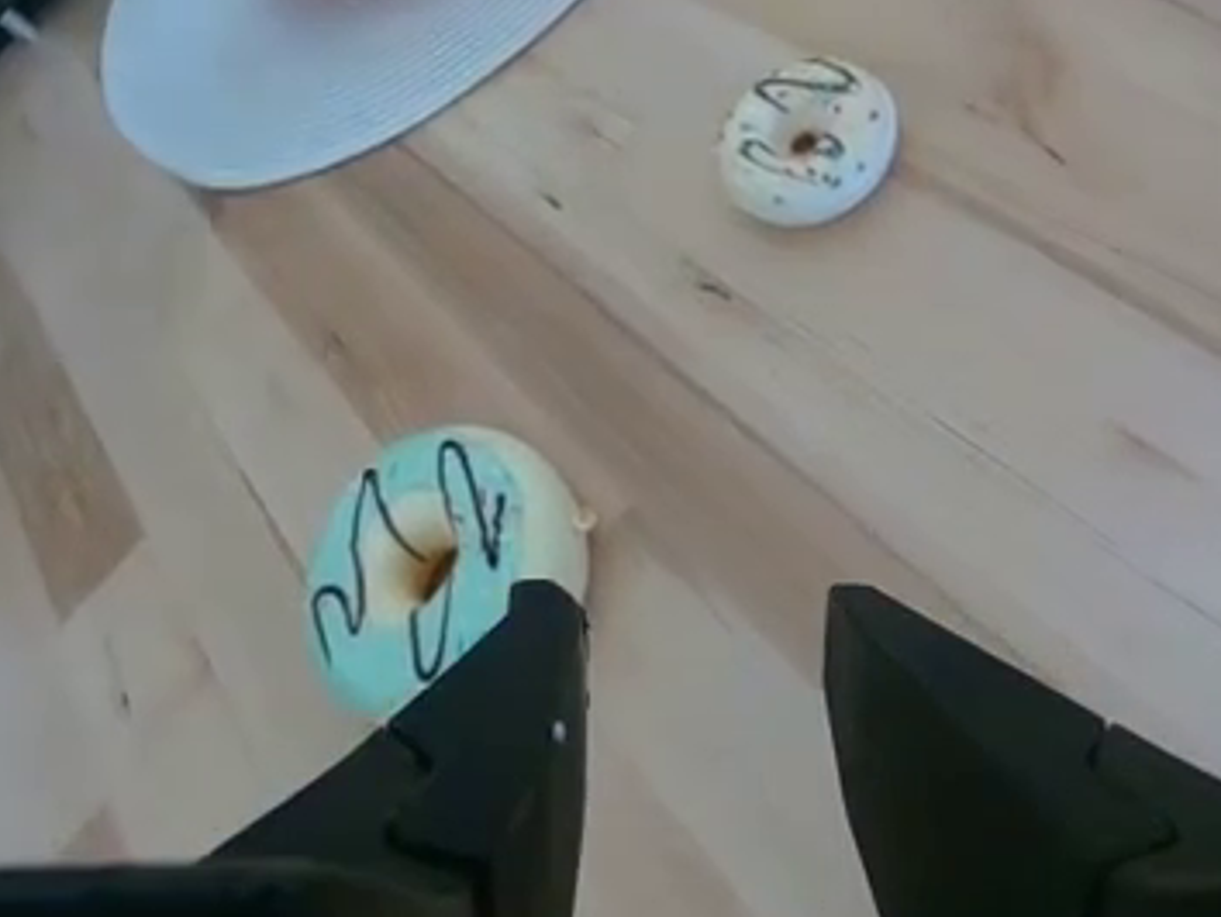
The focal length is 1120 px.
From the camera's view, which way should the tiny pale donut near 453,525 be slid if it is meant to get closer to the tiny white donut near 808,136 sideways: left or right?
right
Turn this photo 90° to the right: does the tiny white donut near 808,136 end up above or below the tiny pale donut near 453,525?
below
